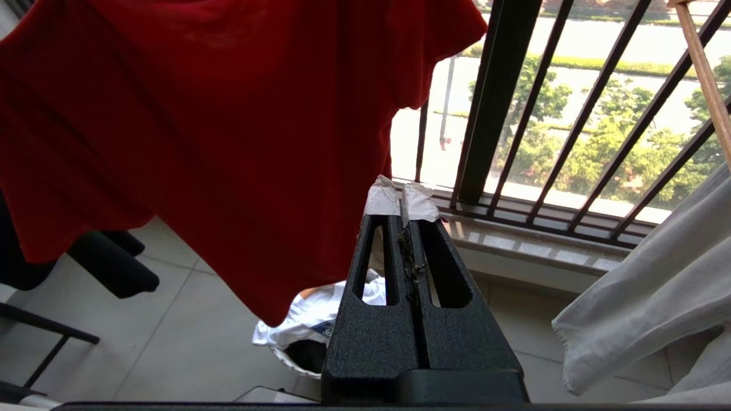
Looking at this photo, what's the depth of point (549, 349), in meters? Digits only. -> 1.3
